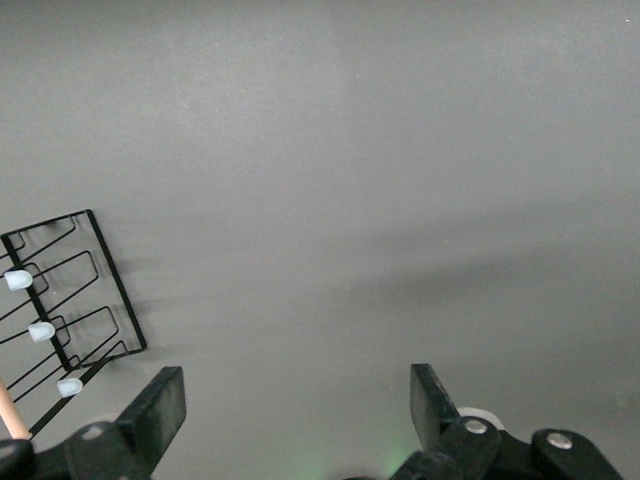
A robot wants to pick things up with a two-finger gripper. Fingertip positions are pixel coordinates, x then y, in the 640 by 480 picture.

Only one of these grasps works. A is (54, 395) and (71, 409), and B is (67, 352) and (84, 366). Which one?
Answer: A

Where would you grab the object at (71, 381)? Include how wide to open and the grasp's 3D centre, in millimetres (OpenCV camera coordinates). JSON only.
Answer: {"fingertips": [[51, 392], [73, 409]], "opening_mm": 35, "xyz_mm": [-338, 203, 497]}

